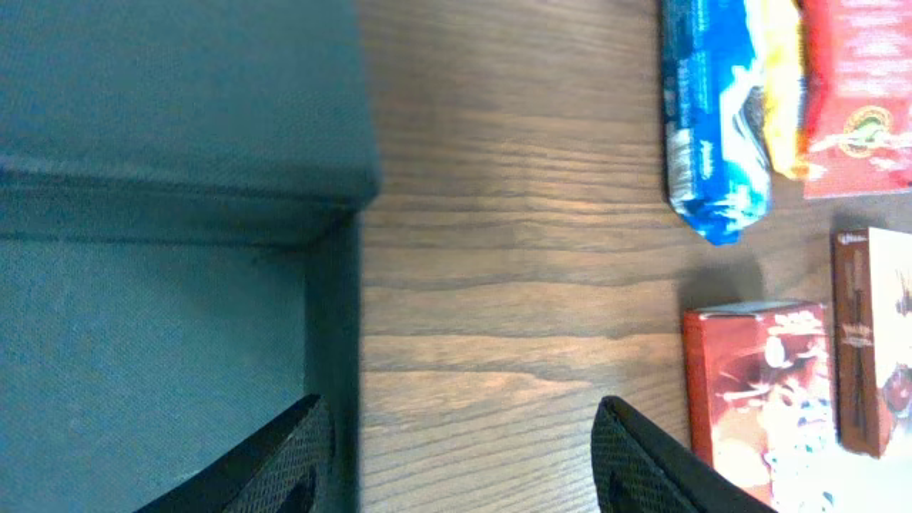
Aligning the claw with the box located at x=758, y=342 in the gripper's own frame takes 139 mm right and 57 mm down.
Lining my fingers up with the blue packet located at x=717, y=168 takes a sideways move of 122 mm right.
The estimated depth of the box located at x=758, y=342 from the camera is 212 mm.
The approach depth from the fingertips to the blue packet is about 143 mm.
